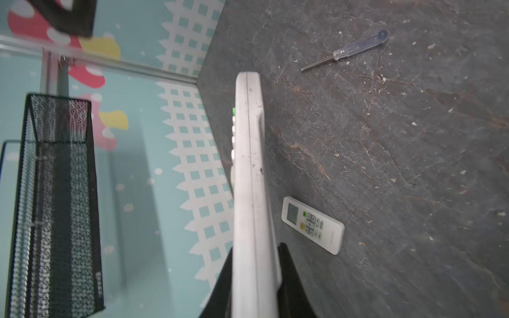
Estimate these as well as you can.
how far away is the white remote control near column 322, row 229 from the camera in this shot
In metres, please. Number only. 0.33
